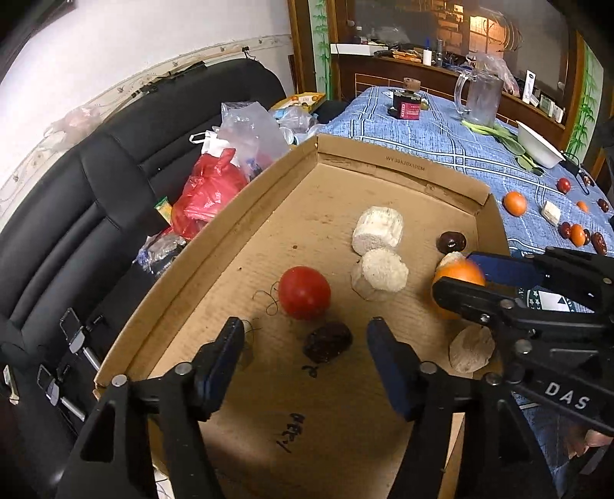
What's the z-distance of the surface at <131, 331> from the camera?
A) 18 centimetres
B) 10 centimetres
B) 10 centimetres
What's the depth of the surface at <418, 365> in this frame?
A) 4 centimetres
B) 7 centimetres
B) 7 centimetres
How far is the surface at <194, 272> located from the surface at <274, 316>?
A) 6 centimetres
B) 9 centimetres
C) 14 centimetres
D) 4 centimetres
A) 6 centimetres
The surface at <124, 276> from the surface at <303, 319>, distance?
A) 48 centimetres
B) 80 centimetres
B) 80 centimetres
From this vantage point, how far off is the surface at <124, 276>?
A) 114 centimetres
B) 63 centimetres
B) 63 centimetres
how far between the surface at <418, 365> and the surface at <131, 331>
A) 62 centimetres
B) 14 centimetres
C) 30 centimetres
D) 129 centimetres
B) 14 centimetres
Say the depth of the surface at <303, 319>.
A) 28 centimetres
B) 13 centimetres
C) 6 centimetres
B) 13 centimetres
